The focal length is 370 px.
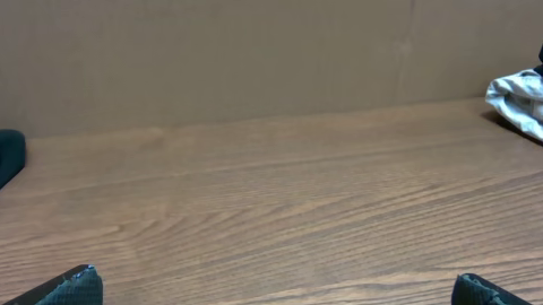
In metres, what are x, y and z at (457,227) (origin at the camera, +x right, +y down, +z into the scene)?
(0.192, 0.077, 0.371)

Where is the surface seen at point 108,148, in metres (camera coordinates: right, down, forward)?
(-0.241, -0.006, 0.547)

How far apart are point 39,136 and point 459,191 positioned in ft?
2.013

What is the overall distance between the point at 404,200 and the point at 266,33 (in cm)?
32.0

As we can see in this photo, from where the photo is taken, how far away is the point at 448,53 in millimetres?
636

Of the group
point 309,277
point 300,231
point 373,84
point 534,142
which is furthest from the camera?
point 373,84

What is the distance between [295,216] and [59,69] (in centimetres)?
40.7

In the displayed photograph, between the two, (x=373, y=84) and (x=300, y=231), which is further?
(x=373, y=84)

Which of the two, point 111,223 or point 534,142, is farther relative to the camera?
point 534,142

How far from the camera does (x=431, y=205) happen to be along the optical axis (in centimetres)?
40.5

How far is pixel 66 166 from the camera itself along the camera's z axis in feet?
1.648

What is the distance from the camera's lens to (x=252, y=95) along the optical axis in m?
0.612

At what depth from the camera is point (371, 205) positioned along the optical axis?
0.410m

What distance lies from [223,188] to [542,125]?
0.467 m

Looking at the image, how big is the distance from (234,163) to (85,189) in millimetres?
186

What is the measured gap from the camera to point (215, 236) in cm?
37.0

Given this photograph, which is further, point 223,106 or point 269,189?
point 223,106

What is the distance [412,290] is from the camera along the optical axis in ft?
0.999

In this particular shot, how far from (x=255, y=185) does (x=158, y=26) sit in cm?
27.3

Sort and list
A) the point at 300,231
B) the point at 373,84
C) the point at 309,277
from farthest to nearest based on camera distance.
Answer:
the point at 373,84
the point at 300,231
the point at 309,277

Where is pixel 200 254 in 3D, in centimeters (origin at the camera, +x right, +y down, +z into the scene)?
(-6.7, 9.7, 34.9)

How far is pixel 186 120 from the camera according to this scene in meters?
0.614

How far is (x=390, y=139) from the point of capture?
551 mm
